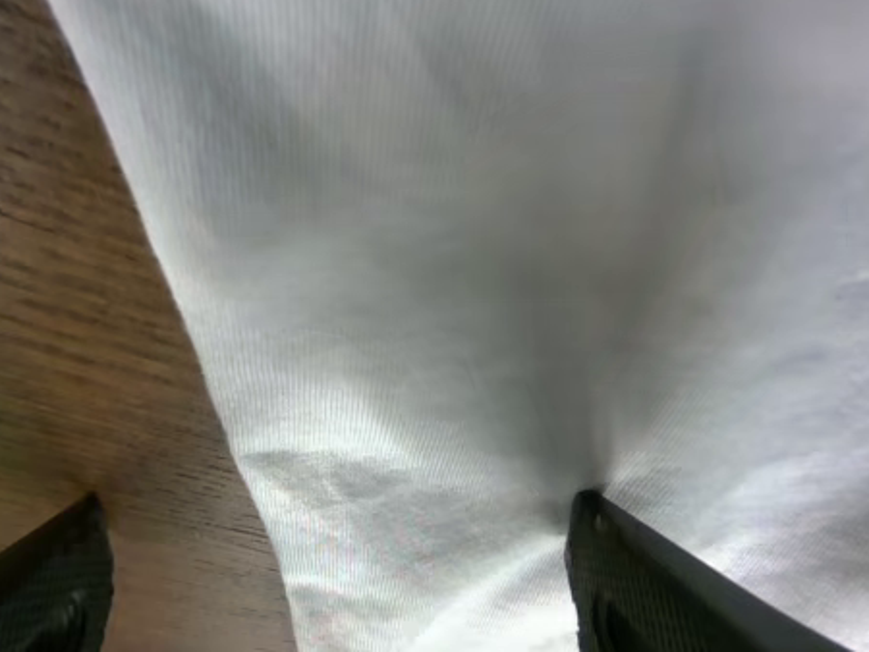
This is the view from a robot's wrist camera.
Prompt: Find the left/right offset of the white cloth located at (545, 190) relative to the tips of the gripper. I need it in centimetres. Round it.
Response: Right 2 cm.

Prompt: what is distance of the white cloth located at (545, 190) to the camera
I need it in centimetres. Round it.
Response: 6 cm.

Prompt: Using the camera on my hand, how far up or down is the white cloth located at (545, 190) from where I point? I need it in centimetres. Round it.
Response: Up 6 cm.

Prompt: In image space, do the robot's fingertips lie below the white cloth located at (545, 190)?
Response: Yes.

